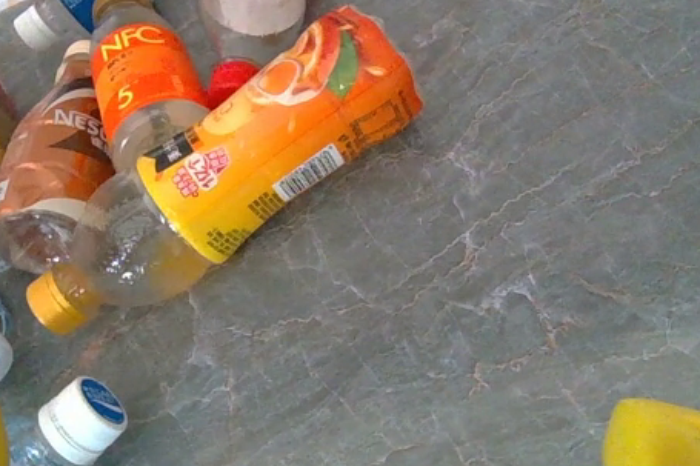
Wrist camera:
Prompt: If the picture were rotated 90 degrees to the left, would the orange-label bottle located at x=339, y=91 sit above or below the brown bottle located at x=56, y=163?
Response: Above.

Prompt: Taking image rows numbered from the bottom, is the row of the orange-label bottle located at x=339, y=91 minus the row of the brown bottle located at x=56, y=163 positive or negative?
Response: Positive.

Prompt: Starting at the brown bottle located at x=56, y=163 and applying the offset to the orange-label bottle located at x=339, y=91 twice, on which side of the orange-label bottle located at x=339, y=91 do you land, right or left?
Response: Right.

